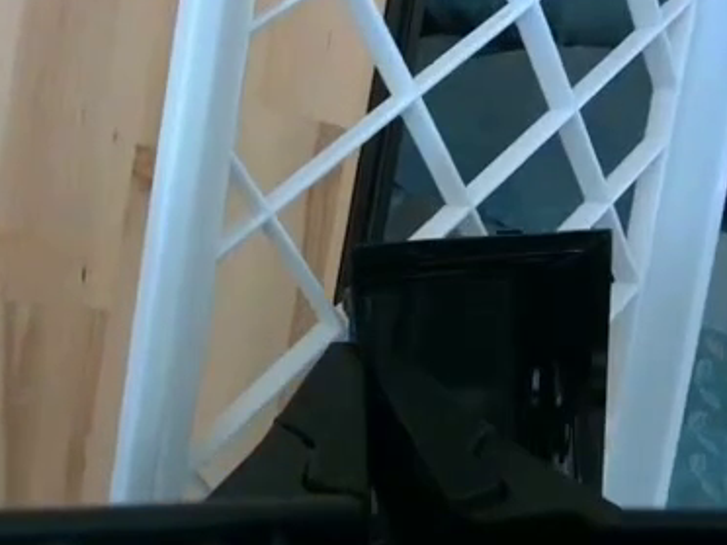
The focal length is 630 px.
What's the z-distance of point x=262, y=360 from the camera? A rough figure will do.
267 mm
What's the range from the camera to point x=522, y=354? A rough figure will do.
118 mm
How far off is point x=354, y=211 from whoever took this picture? A rough figure will do.
281 mm
Depth to point x=229, y=276, please. A rough figure will do.
251 mm
does point x=149, y=379 sit closer to the lens than point x=65, y=264 does
Yes or no?
yes
From where this photo was taken, how far away is point x=270, y=215? A rough figure will do.
98 mm
How much is the distance from point x=270, y=215 to point x=149, y=379? A rough figure will do.
31 mm
